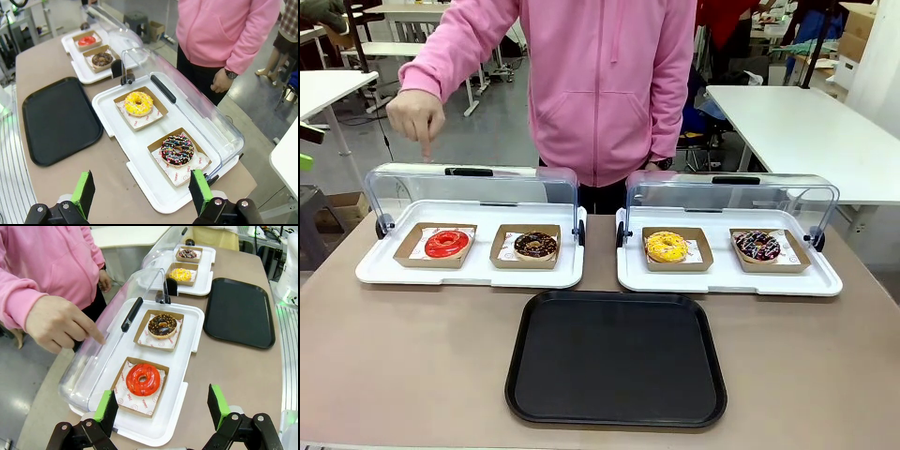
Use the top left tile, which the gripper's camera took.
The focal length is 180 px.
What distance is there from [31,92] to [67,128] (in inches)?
11.38

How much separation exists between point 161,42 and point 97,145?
2.38 metres

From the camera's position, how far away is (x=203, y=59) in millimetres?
773

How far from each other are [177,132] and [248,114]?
5.296 ft

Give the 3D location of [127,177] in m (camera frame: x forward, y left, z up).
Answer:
(0.475, 0.059, -0.179)

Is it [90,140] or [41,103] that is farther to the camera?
[41,103]

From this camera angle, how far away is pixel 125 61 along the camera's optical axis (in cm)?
62.8

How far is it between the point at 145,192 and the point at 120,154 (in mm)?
139

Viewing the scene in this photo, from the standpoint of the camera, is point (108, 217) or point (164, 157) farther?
point (164, 157)

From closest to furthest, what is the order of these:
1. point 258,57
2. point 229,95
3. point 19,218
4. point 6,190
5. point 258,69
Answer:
point 19,218 < point 6,190 < point 229,95 < point 258,69 < point 258,57

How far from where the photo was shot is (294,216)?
1062 millimetres

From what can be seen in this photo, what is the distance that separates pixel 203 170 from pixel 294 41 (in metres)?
2.14

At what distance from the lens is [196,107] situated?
16.95 inches

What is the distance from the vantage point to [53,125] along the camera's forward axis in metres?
0.57

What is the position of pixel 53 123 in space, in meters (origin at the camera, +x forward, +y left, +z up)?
(0.574, 0.336, -0.038)

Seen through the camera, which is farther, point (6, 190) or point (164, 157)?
point (6, 190)

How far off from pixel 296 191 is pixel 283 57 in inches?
86.36

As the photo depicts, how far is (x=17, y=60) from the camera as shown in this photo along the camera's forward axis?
818 millimetres

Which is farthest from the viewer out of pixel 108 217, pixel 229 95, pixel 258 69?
pixel 258 69

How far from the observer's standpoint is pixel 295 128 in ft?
1.95

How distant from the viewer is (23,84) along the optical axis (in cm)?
69.7

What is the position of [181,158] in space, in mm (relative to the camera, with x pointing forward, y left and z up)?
(475, -89, -127)

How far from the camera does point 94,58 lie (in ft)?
2.45
